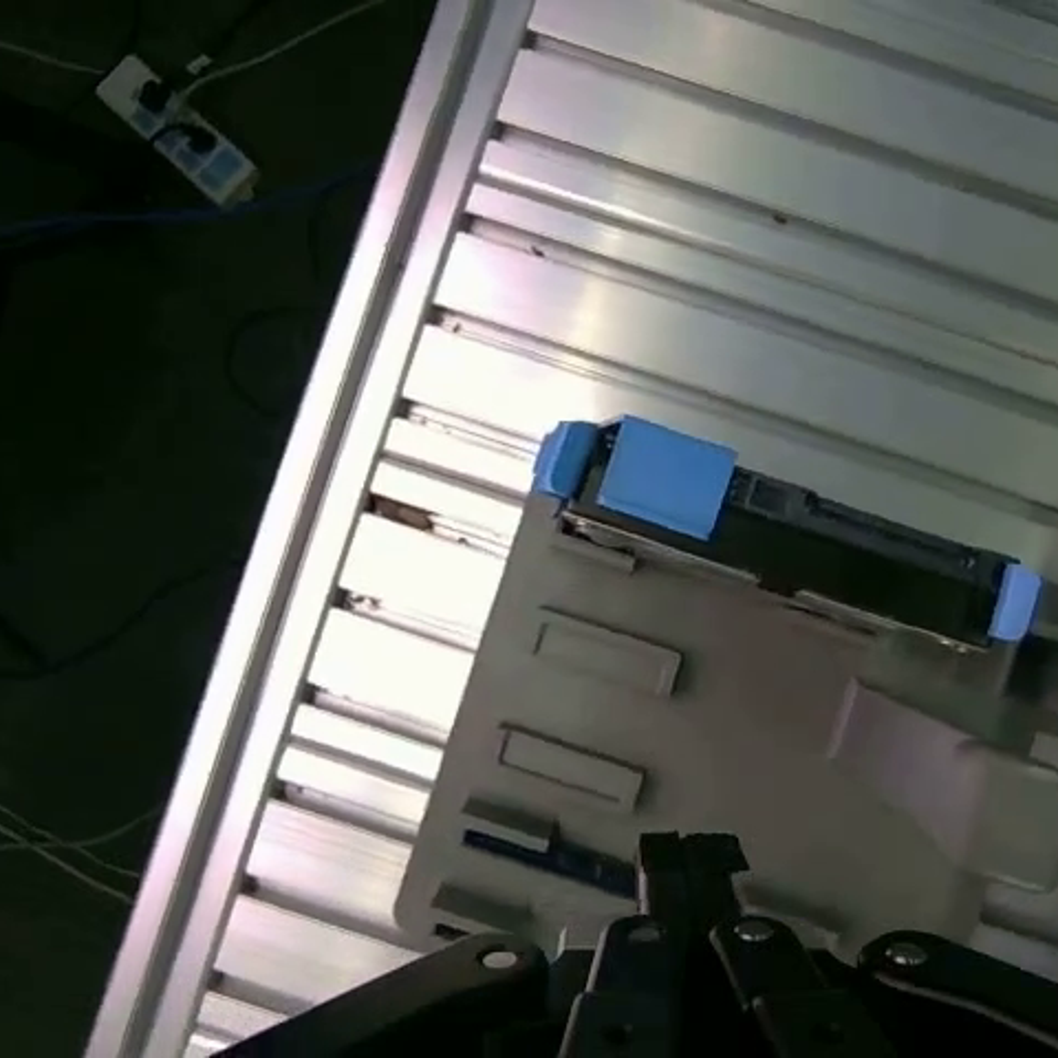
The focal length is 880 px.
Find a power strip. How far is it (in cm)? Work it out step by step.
Position in the image: (223, 175)
Edges: (110, 71), (251, 198)
Size in pixels = √((251 - 110)² + (198 - 71)²) = 190 px
True size ≈ 25.1 cm
Distance = focal length × true size / size in pixels = 880 × 25.1 / 190 = 116.3 cm
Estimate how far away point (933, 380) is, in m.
0.353
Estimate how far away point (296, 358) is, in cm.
118.9
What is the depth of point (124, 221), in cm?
118.2
